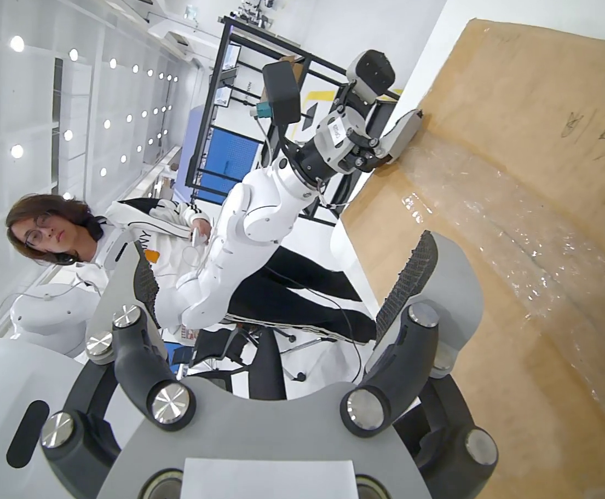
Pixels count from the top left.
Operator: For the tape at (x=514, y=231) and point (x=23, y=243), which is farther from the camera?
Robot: Point (x=23, y=243).
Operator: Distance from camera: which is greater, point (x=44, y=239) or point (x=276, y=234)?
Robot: Point (x=44, y=239).
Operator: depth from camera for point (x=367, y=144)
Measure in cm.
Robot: 28.0 cm.
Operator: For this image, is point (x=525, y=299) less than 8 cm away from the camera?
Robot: No.
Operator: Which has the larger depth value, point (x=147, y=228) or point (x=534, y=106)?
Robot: Point (x=147, y=228).
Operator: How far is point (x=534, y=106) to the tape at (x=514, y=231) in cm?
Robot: 8.4 cm.
